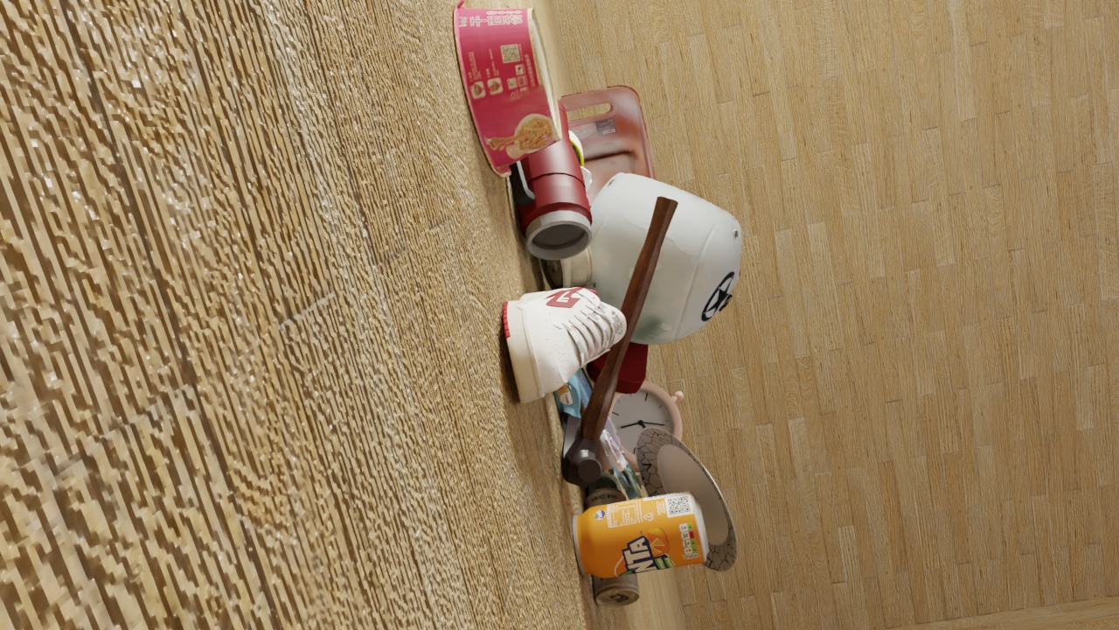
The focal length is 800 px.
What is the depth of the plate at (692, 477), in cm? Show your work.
Edge pixels: (639, 436), (736, 557)
Actual size ≈ 18.5 cm
Size in the image = √((736 - 639)² + (557 - 436)²) = 155 px
Distance from the camera = focal length × actual size / size in the image = 800 × 18.5 / 155 = 95.5 cm
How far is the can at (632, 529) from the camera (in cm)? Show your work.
Edge pixels: (574, 546), (705, 526)
Actual size ≈ 14.9 cm
Size in the image = √((705 - 574)² + (546 - 526)²) = 133 px
Distance from the camera = focal length × actual size / size in the image = 800 × 14.9 / 133 = 89.6 cm
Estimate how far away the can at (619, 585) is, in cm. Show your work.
Edge pixels: (601, 482), (618, 606)
Actual size ≈ 15.4 cm
Size in the image = √((618 - 601)² + (606 - 482)²) = 125 px
Distance from the camera = focal length × actual size / size in the image = 800 × 15.4 / 125 = 98.6 cm
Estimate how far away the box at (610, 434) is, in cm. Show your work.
Edge pixels: (582, 371), (602, 488)
Actual size ≈ 15.8 cm
Size in the image = √((602 - 582)² + (488 - 371)²) = 119 px
Distance from the camera = focal length × actual size / size in the image = 800 × 15.8 / 119 = 106.2 cm
